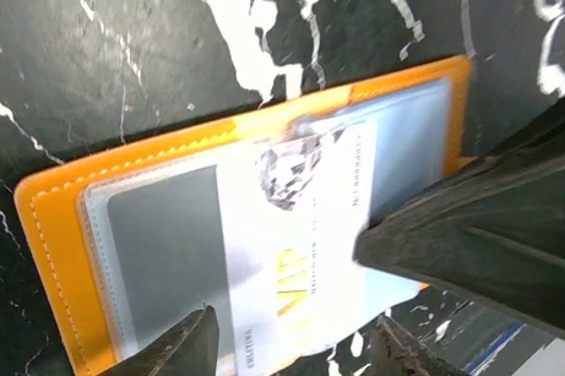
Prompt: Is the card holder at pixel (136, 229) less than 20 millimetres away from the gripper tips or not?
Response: no

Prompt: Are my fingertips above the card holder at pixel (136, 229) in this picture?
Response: no

